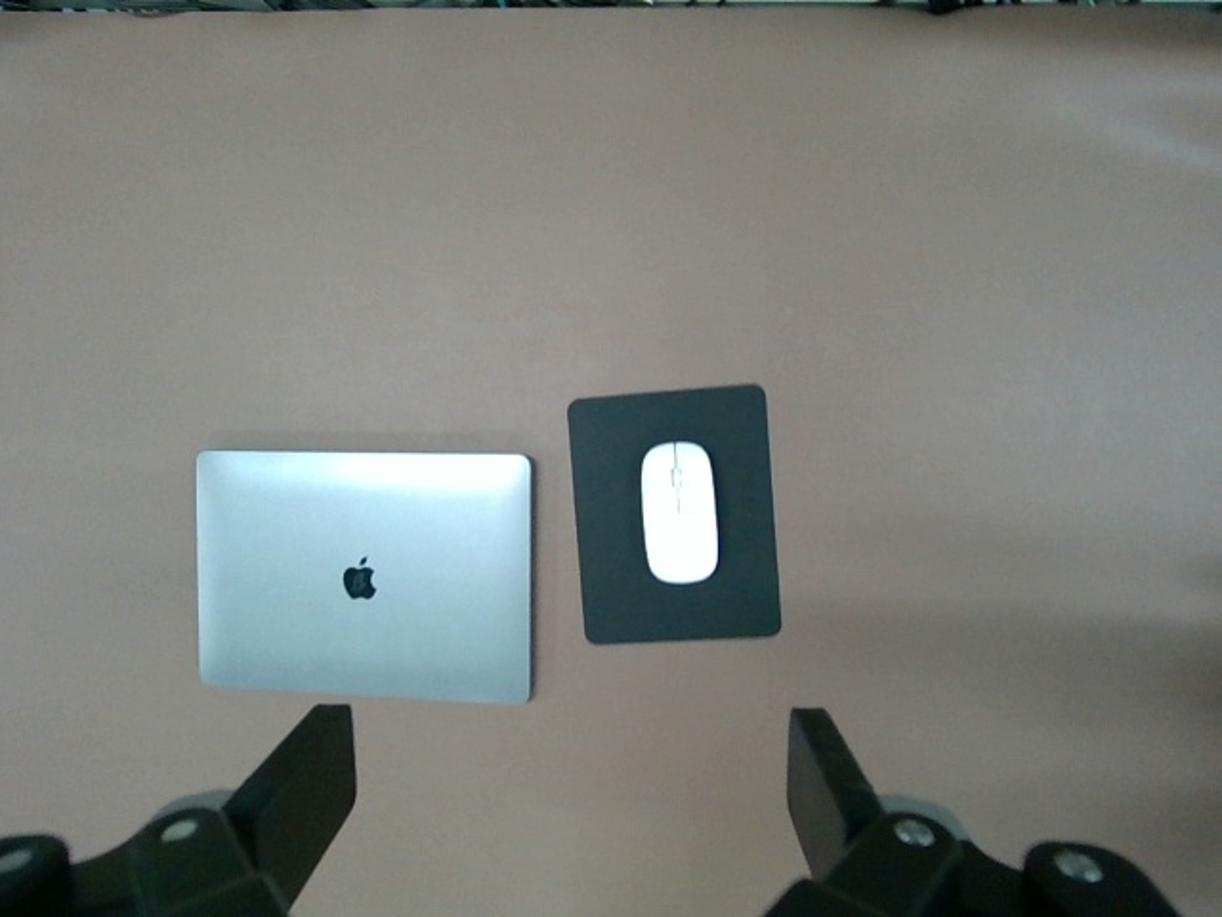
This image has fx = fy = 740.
how far away is the white mouse at <676, 472> from the camera in this shot about 596 mm
Can I get the width of the white mouse at <676, 472>? about 58 mm
Give your best guess for how wide the silver laptop at <363, 572> is. about 211 mm
I need the length of the white mouse at <676, 472>. about 115 mm
